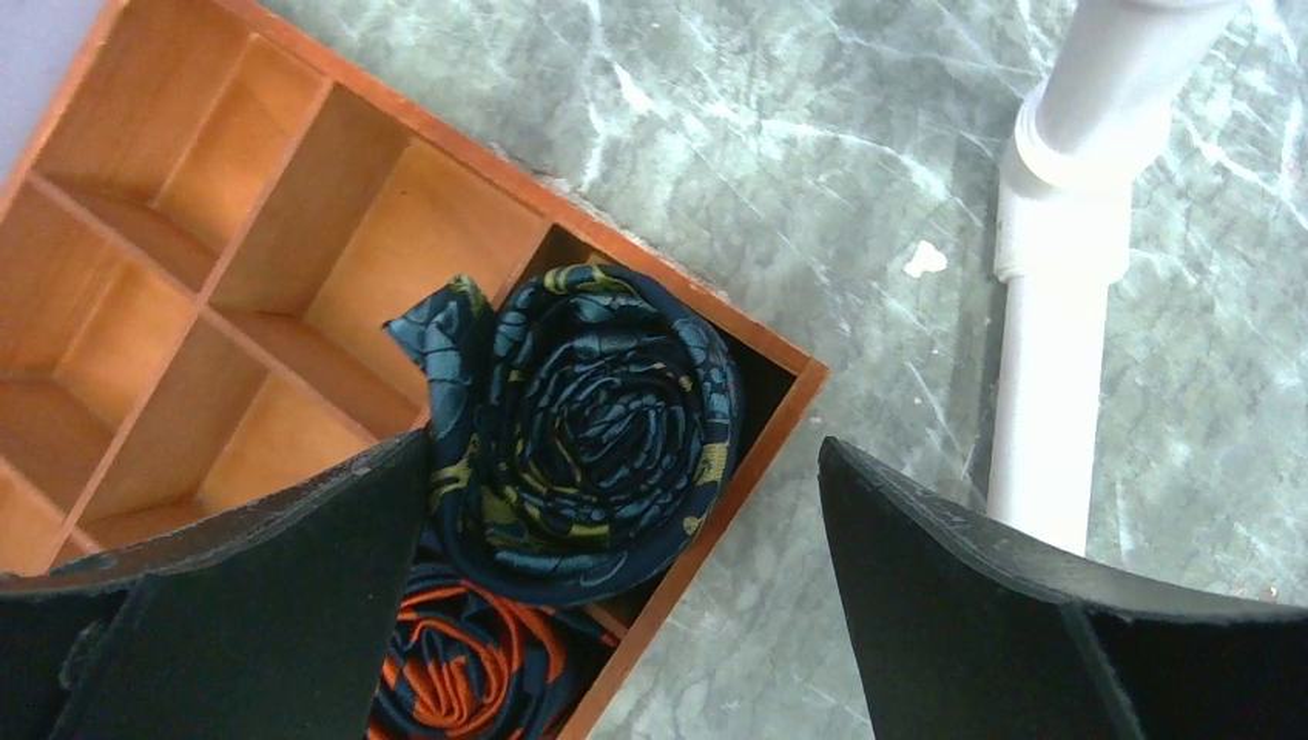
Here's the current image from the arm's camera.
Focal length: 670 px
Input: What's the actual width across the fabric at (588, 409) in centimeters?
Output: 6.9 centimetres
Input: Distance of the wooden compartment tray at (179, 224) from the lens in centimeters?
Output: 26.1 centimetres
